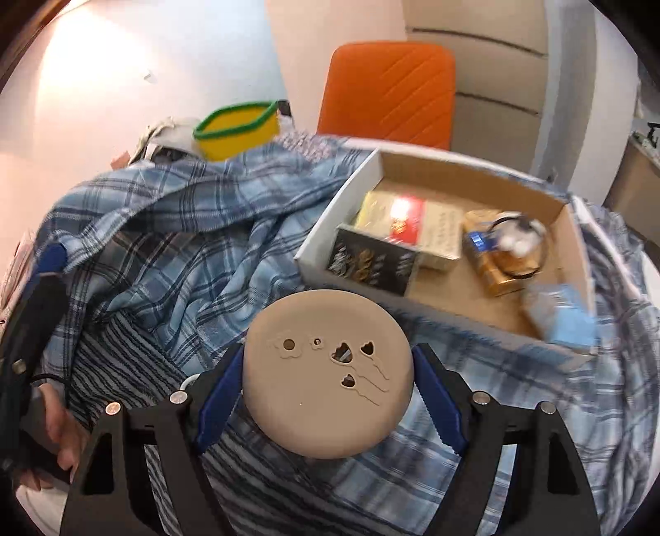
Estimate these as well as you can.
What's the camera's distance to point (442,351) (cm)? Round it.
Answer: I'd say 17 centimetres.
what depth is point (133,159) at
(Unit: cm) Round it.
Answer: It's roughly 34 centimetres from the lens.
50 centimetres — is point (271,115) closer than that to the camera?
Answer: yes
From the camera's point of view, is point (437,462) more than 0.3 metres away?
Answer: no
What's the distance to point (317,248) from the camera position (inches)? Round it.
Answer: Approximately 8 inches.
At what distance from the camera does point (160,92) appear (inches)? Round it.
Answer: Looks like 58 inches.
